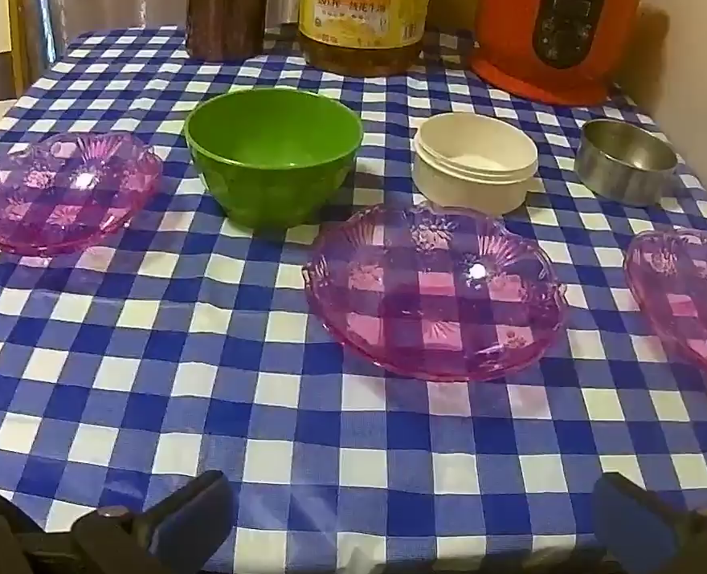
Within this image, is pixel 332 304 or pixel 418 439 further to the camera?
pixel 332 304

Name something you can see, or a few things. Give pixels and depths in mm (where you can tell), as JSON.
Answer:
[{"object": "blue checked tablecloth", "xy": [108, 388], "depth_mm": 364}, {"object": "white bowl", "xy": [475, 163]}, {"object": "green bowl", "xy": [274, 155]}, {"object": "steel bowl", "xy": [626, 160]}]

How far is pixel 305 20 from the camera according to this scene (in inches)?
28.91

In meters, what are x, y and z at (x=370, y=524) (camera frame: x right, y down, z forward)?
(0.008, 0.129, 0.308)

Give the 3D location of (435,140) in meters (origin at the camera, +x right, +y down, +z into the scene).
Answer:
(0.077, -0.142, 0.565)

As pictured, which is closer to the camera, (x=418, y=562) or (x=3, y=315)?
(x=418, y=562)

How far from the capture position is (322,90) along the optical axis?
2.341 ft

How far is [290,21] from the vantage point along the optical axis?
893 millimetres

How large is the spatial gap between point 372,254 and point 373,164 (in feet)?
0.48

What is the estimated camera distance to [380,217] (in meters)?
0.49

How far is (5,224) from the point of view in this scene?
18.76 inches

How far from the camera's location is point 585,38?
0.66 m

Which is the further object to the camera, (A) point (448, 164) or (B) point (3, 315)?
(A) point (448, 164)

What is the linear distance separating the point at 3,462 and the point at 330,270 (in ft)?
0.89

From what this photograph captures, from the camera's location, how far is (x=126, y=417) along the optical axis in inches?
13.69

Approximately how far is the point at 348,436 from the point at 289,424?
0.119ft

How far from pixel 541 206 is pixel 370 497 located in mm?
356

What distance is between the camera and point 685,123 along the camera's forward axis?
0.69 metres
